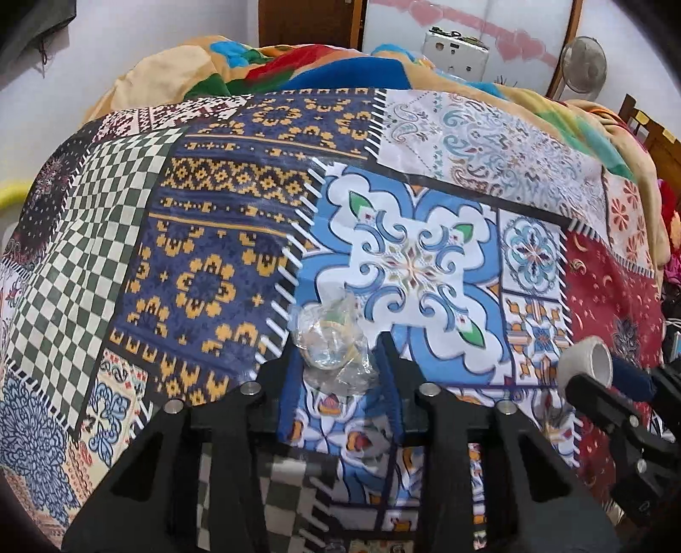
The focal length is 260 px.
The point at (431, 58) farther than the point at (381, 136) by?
approximately 0.801 m

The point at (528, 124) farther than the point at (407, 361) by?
approximately 0.077 m

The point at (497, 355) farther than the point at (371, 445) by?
approximately 0.025 m

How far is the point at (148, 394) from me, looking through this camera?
approximately 0.104 m

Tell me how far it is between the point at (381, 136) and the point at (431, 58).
approximately 1.405 m

